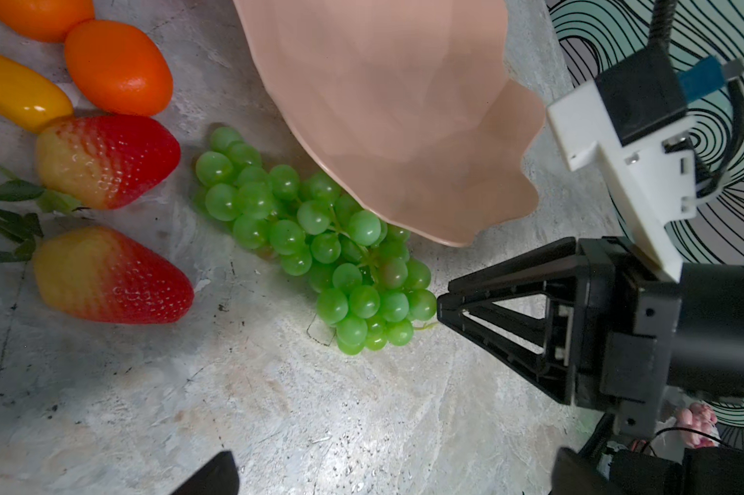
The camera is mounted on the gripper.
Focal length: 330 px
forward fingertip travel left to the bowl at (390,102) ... 9.8 inches
